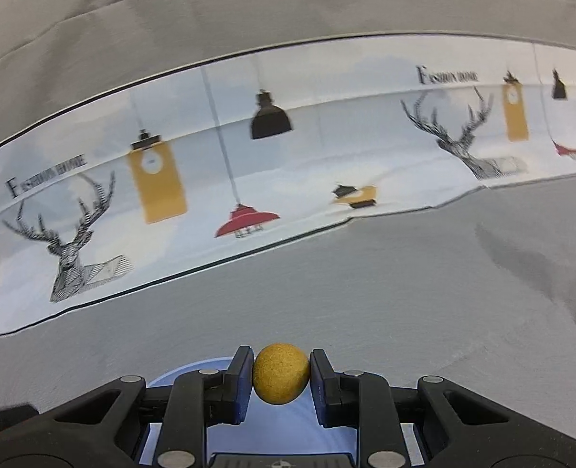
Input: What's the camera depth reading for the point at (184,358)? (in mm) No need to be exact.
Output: About 296 mm
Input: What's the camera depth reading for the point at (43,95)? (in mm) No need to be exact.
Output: About 374 mm
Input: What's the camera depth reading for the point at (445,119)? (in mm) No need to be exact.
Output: About 522 mm
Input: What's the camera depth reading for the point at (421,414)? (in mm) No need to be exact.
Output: About 81 mm
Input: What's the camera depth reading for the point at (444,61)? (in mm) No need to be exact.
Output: About 487 mm
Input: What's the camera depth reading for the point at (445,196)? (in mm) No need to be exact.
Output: About 443 mm
